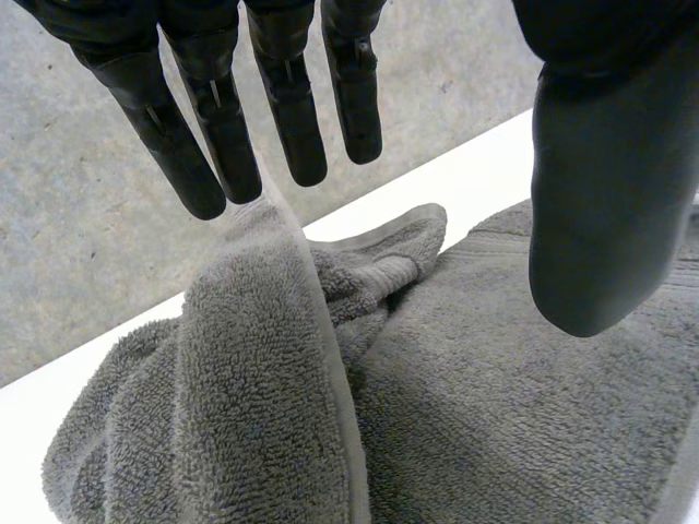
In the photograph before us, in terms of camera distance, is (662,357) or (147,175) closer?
(662,357)

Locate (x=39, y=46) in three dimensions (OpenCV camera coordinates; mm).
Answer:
(-363, -257, 497)

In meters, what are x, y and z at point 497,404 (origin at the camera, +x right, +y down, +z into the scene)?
(0.057, 0.054, 0.167)

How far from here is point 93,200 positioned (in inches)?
21.60

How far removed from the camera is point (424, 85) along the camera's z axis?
0.740 meters

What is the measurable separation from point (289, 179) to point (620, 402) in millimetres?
572

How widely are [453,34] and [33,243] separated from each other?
0.724 m

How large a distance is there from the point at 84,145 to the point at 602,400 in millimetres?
604

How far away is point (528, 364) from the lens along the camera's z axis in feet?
0.593

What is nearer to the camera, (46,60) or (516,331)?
(516,331)

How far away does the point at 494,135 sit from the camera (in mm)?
749

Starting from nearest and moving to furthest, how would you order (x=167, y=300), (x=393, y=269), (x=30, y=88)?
(x=393, y=269), (x=30, y=88), (x=167, y=300)

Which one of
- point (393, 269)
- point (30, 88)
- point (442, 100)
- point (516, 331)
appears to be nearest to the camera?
point (516, 331)

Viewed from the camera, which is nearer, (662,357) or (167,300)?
(662,357)

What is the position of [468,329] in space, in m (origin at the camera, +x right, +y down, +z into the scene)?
(0.058, 0.031, 0.210)

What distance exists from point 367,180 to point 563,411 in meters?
0.600

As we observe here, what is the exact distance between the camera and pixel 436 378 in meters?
0.185

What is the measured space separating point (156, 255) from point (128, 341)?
0.399 m

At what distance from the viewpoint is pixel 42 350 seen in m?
0.553

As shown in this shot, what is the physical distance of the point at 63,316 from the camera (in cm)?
55.7

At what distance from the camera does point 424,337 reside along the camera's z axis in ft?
0.690

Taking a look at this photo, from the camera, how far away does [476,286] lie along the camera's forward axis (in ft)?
0.807

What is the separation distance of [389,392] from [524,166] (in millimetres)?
427
